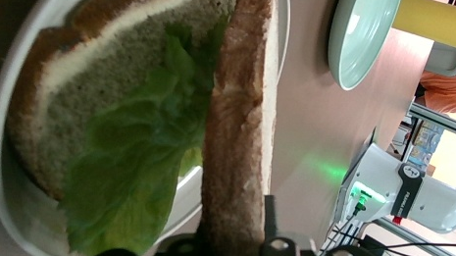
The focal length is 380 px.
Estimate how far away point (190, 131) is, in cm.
19.0
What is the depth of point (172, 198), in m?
0.19
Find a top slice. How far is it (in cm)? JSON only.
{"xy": [238, 129], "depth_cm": 12.5}
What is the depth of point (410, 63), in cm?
108.2
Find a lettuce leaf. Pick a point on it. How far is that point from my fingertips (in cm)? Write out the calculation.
Where the fingertips would meet: pixel (242, 217), depth ≈ 16.4 cm
Lettuce leaf: pixel (136, 148), depth ≈ 17.4 cm
Ahead = object depth − fingertip depth = 17.4 − 16.4 = 1.0 cm
Right of the fingertips ≈ -4.9 cm
Down from the fingertips ≈ -2.8 cm
Straight-line distance = √(ahead² + right² + down²) = √(1.0² + (-4.9)² + (-2.8)²) = 5.7 cm
